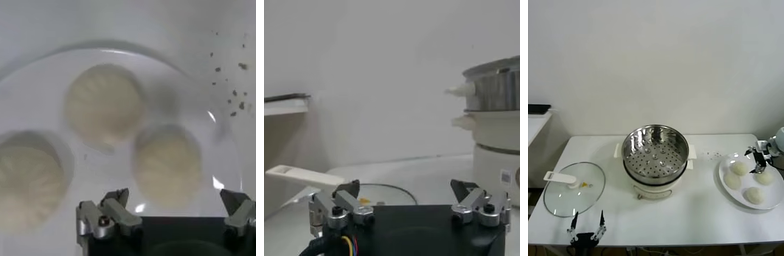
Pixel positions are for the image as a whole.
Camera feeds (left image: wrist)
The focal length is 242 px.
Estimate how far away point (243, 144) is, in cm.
33.6
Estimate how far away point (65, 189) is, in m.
0.246
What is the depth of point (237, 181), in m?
0.312
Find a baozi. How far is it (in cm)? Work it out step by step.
Pixel: (167, 162)
Edge pixels: (166, 124), (170, 207)
Size in pixels = √((170 − 166)² + (207 − 124)²) = 83 px
Real size ≈ 10.0 cm
Depth = focal length × real size ÷ size in pixels = 242 × 10.0 ÷ 83 = 29.2 cm
